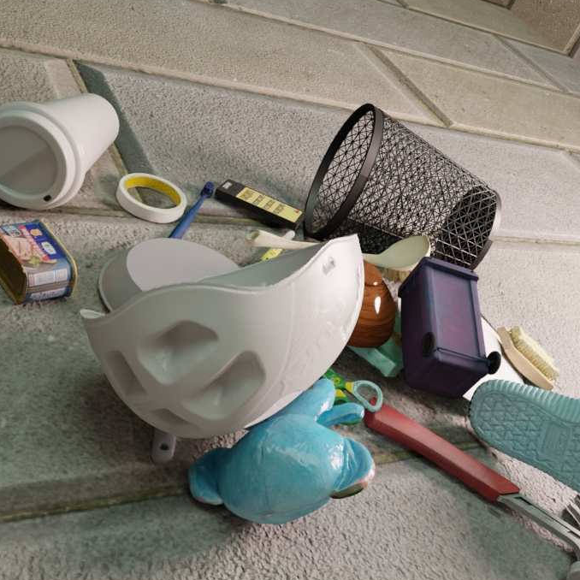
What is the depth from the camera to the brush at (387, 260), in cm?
108.6
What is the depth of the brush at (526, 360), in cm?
112.4
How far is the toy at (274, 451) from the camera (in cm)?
76.7
